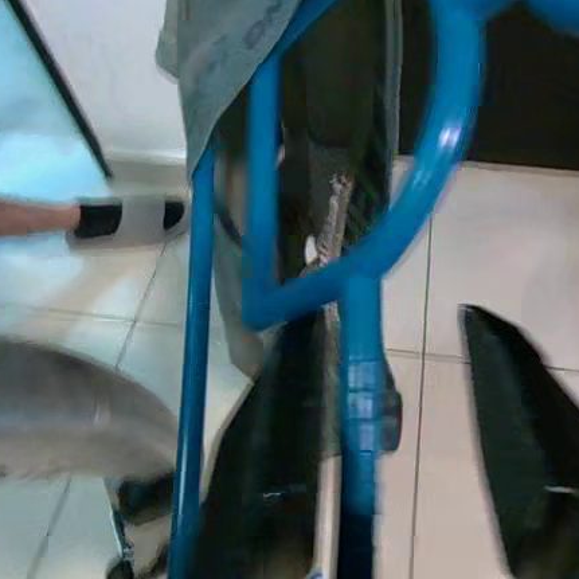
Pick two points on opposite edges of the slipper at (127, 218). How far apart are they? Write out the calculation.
Actual size ~ 10.2 cm
Endpoints: (126, 197), (129, 247)
Size in pixels = sqrt((129 - 126)**2 + (247 - 197)**2) = 50 px
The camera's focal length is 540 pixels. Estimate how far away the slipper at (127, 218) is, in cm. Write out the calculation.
Depth = focal length * actual size / size in pixels = 540 * 10.2 / 50 = 110.2 cm
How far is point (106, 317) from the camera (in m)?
1.006
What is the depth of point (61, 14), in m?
0.909
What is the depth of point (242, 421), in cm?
7.6
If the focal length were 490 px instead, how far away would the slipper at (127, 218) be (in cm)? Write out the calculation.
Depth = focal length * actual size / size in pixels = 490 * 10.2 / 50 = 100.0 cm
